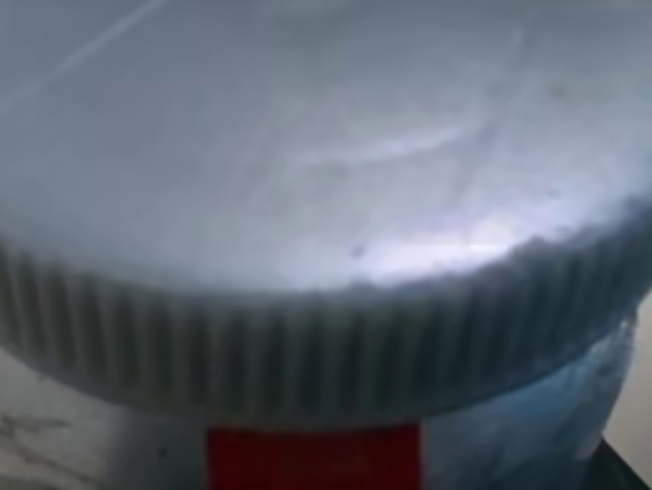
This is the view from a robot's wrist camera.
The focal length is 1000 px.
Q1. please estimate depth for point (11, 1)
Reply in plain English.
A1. The estimated depth of point (11, 1) from the camera is 6.6 cm.

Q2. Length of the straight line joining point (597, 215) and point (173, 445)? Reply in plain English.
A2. Point (173, 445) lies at a distance from point (597, 215) of about 2.7 cm.

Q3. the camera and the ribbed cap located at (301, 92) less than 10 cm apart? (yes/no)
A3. Yes

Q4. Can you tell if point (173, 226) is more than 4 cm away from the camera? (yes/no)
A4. Yes

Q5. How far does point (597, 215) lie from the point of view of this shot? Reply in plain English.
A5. The distance between the lens and point (597, 215) is 5.6 cm.

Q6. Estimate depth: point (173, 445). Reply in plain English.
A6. The range from the camera to point (173, 445) is 5.9 cm.

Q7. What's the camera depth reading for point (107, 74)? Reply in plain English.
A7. Along the camera's viewing axis, point (107, 74) is 6.1 cm out.

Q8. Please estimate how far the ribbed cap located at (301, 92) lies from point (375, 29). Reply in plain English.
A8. distance from the ribbed cap located at (301, 92) to point (375, 29) is roughly 0.8 cm

